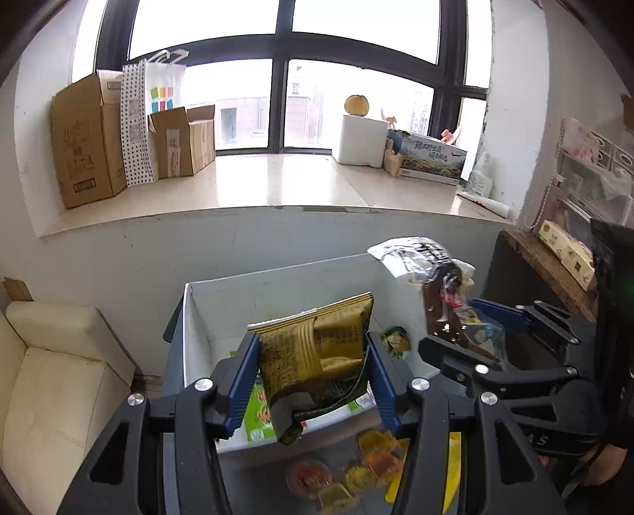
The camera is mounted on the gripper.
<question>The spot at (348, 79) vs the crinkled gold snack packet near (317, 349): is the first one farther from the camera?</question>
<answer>Yes</answer>
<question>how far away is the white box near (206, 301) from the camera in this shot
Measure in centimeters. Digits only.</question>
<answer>30.0</answer>
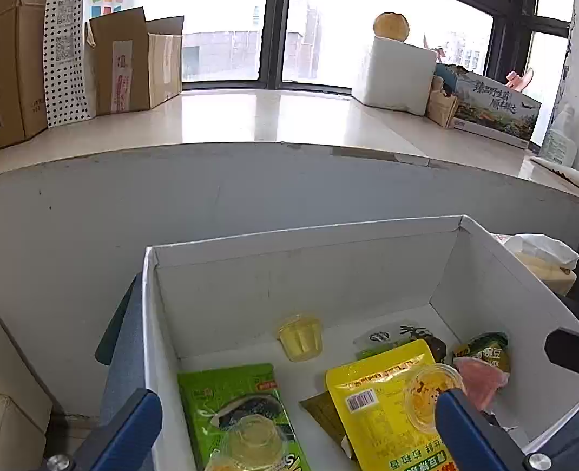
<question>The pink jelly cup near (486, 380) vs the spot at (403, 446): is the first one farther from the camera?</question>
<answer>Yes</answer>
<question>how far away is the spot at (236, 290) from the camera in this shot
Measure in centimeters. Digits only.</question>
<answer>24.8</answer>
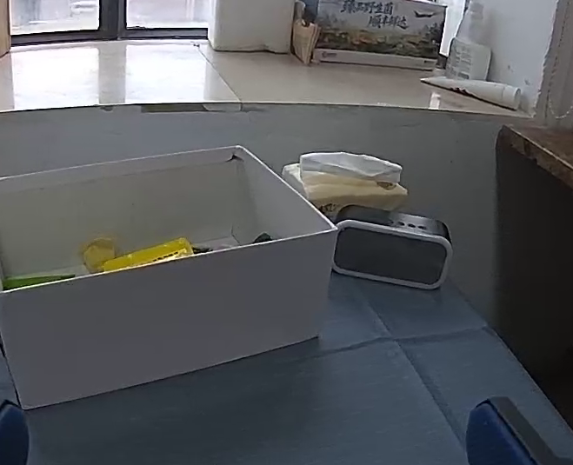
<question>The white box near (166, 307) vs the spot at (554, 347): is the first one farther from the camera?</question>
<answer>No</answer>
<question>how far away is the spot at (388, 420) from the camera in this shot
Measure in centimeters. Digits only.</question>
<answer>42.4</answer>
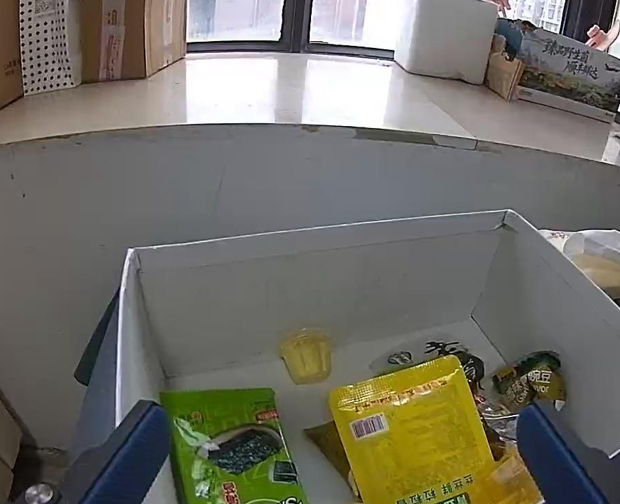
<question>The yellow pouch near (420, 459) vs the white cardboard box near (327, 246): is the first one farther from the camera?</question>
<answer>No</answer>
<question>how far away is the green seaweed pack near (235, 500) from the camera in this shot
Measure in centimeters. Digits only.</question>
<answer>20.4</answer>
